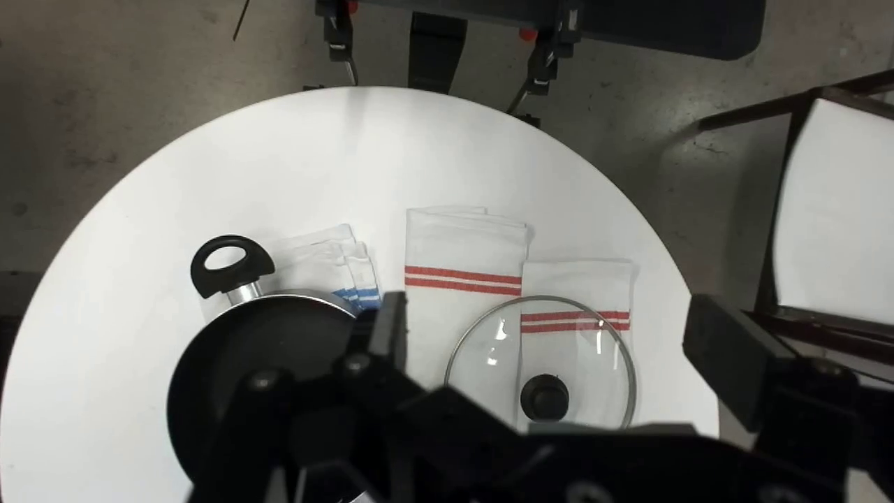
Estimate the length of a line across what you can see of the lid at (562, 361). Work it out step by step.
Physical span ≈ 23.9 cm
Opposite edges: (448, 367), (631, 359)
Apparent span = √((631 - 448)² + (367 - 359)²) = 183 px
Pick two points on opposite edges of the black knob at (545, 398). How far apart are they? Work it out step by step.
Physical span ≈ 5.9 cm
Opposite edges: (520, 398), (568, 398)
Apparent span = 568 - 520 = 48 px
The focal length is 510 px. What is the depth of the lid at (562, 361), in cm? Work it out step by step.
Depth = focal length · physical span / apparent span = 510 · 23.9 / 183 = 66.6 cm
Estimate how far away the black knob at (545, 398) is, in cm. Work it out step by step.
Depth = focal length · physical span / apparent span = 510 · 5.9 / 48 = 62.7 cm
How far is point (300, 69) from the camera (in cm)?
141.9
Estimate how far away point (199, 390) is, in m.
0.595
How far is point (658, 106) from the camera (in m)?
1.509
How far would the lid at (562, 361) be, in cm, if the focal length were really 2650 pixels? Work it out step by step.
Depth = focal length · physical span / apparent span = 2650 · 23.9 / 183 = 346.1 cm
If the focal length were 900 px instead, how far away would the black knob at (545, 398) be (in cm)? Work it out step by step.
Depth = focal length · physical span / apparent span = 900 · 5.9 / 48 = 110.6 cm
